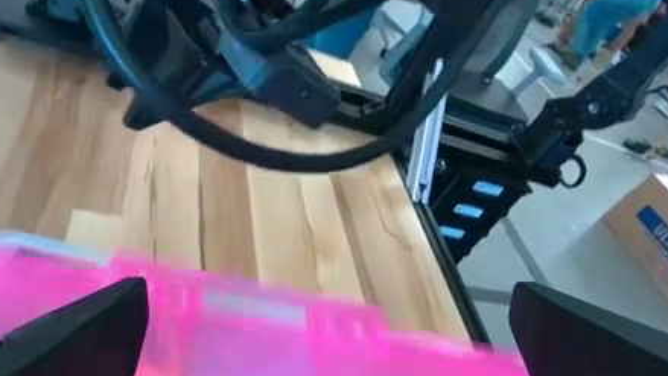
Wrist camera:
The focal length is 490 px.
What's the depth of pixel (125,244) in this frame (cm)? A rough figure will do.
32 centimeters.
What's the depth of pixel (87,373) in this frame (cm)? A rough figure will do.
8 centimeters.
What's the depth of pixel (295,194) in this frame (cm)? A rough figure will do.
45 centimeters.
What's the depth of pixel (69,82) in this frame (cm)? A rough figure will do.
42 centimeters.
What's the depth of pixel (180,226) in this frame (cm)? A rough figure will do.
36 centimeters.
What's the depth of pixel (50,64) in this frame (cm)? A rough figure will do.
43 centimeters.
